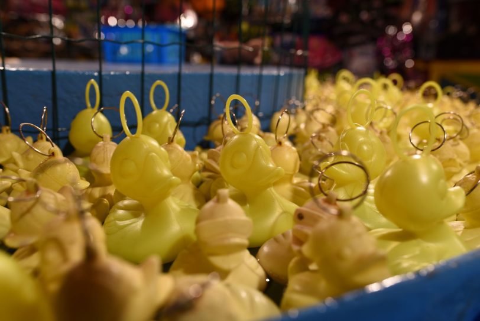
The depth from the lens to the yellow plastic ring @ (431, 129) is 38.0cm.
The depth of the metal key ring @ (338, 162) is 37.3cm.
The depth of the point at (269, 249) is 40.9cm.
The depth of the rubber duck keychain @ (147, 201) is 42.4cm.
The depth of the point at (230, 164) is 43.3cm.
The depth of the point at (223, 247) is 36.5cm.
